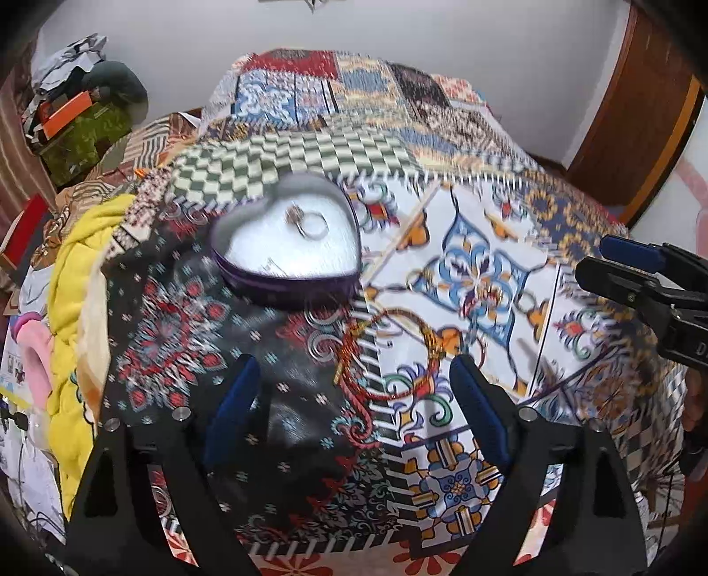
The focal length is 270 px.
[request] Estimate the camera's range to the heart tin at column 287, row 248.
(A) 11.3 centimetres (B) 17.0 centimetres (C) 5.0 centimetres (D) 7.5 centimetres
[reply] B
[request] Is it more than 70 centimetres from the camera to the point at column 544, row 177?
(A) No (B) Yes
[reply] A
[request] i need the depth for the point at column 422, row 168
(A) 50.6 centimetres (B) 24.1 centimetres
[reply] B
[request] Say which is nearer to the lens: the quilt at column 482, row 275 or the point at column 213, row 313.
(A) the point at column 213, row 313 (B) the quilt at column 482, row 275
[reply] A
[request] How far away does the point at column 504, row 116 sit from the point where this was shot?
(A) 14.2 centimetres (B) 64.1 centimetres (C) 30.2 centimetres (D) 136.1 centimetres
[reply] D
